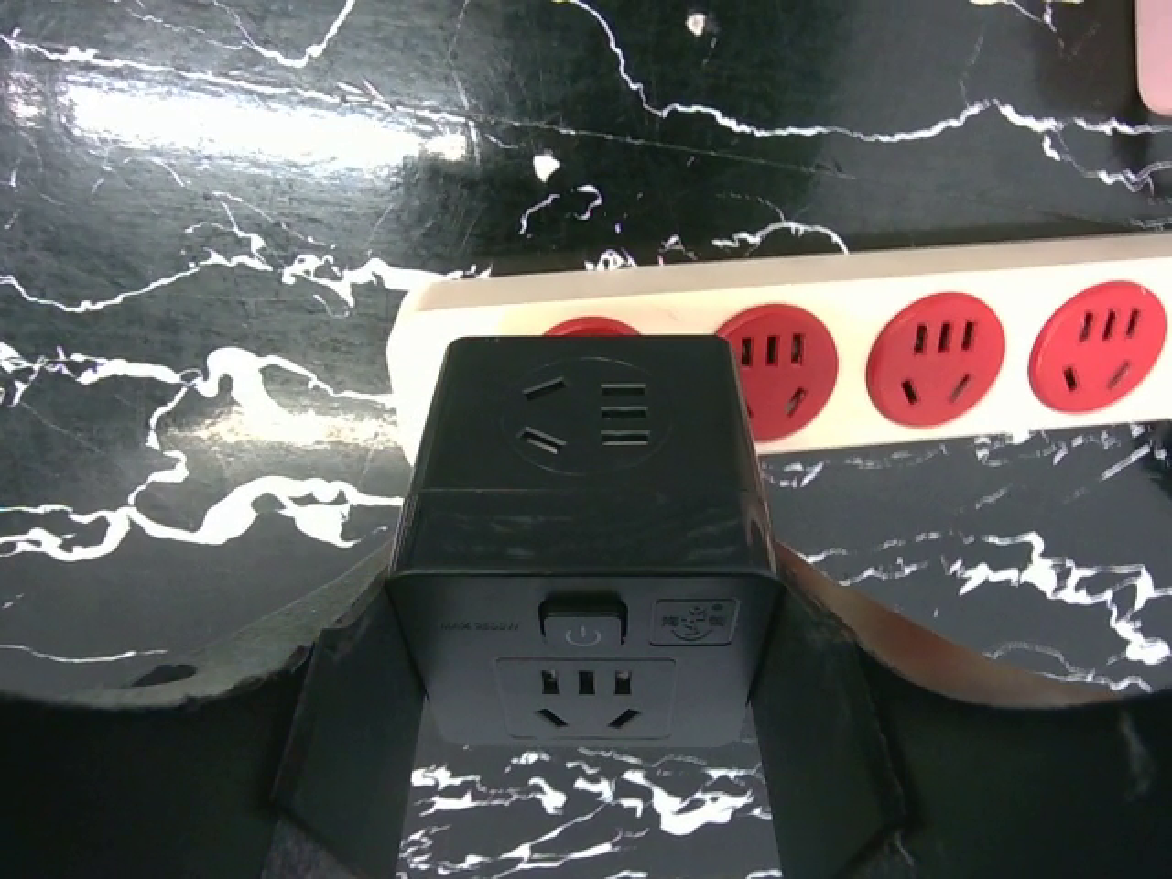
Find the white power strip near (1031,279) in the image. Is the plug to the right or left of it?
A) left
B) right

A

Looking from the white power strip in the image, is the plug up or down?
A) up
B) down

B

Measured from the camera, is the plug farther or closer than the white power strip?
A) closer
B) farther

A

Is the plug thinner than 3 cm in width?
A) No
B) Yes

A

